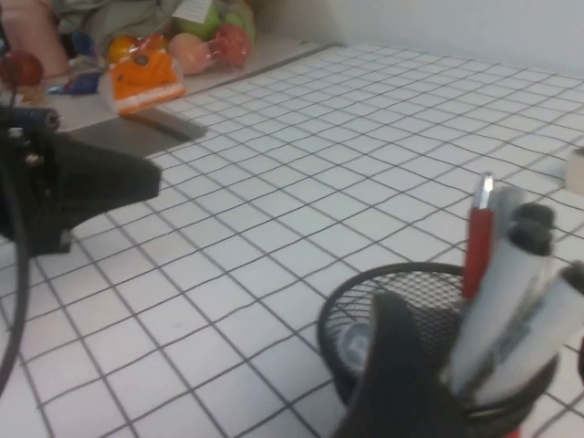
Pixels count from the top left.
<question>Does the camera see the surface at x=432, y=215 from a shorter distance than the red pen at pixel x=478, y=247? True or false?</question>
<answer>False.</answer>
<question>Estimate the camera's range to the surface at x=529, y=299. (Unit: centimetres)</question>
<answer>18.8 cm.</answer>
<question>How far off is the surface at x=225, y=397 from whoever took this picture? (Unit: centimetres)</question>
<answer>33.2 cm.</answer>
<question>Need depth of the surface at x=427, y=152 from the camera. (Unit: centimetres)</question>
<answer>61.1 cm.</answer>
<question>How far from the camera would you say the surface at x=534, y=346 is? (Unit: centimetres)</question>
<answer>18.6 cm.</answer>
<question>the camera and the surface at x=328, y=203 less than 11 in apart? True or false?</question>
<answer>False.</answer>
